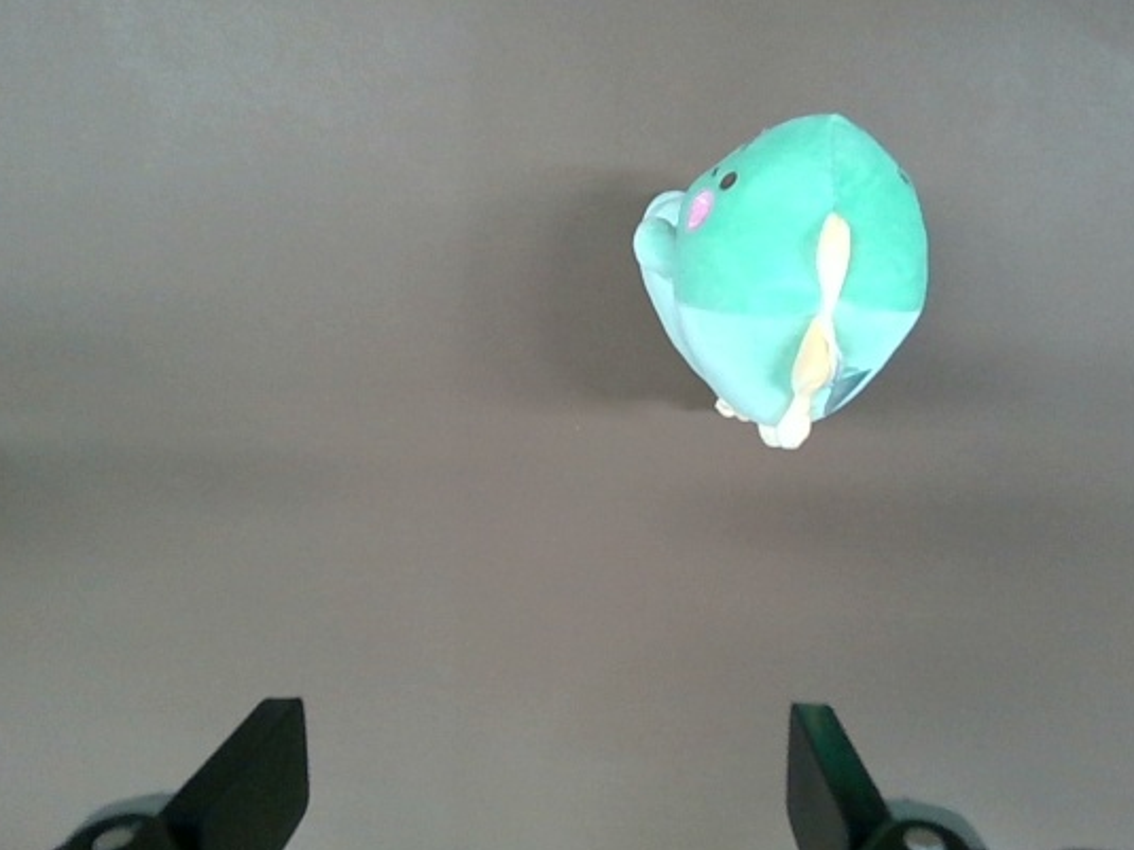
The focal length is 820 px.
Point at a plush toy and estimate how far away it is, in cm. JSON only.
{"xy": [785, 268], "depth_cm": 30.5}
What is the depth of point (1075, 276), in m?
0.48
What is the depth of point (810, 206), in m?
0.30
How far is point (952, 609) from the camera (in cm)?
53.9
